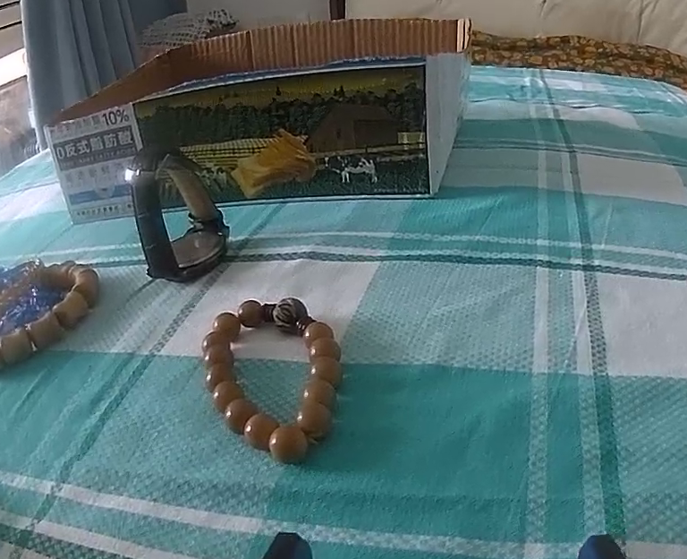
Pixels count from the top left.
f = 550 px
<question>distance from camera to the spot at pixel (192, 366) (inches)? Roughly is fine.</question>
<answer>Approximately 8 in.</answer>
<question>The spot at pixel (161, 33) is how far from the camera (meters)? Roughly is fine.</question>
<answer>Approximately 2.34 m.</answer>
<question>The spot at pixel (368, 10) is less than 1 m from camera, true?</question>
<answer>No.</answer>
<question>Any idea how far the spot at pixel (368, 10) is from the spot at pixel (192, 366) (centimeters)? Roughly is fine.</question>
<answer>Approximately 241 cm.</answer>
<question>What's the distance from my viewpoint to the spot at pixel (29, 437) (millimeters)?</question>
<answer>Approximately 188 mm.</answer>
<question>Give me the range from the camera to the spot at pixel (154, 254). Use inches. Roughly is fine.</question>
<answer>Approximately 10 in.</answer>
